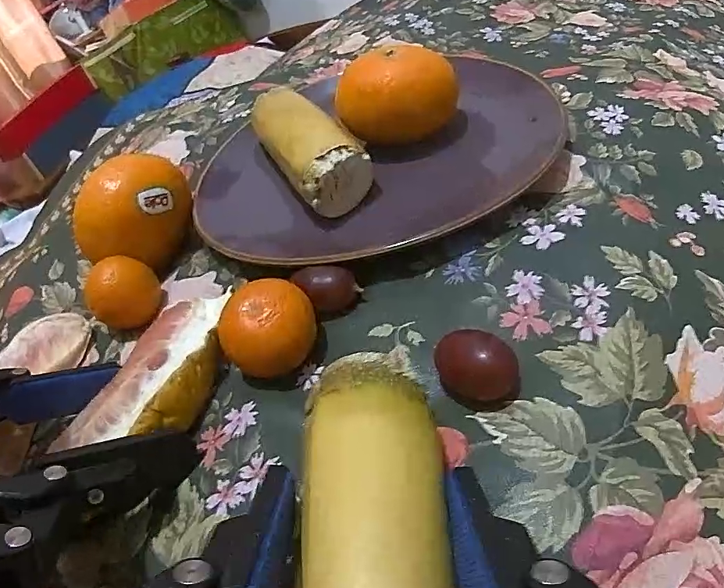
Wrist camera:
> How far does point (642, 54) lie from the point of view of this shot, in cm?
About 27.9 cm.
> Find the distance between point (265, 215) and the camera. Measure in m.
About 0.234 m.
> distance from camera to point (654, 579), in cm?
About 9.0 cm.
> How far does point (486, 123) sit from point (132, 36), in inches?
About 61.1 in.
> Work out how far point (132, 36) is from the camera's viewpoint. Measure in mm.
About 1303 mm.
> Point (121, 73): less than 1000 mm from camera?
No.
